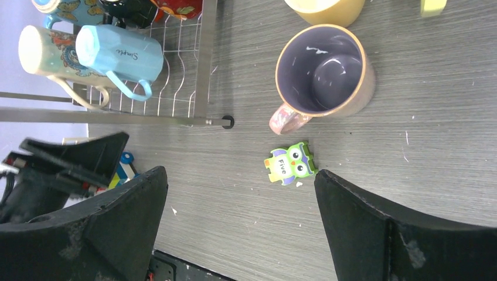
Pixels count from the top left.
Hey, how would you shift the light blue mug at (116,51) so it ends up where the purple-lined mug at (325,72) is? Use the camera's left/right, up/down and forward/back. Use cm. A rough figure will do. 30 to the right, 4 down and 3 back
In the image, is the purple-lined mug at (325,72) up or down from the yellow mug at (332,12)? down
Given that the yellow mug at (332,12) won't move, must the light blue mug at (116,51) go left or right to reach it? right
In terms of distance from the camera, is the light blue mug at (116,51) closer or farther than the yellow mug at (332,12)? farther
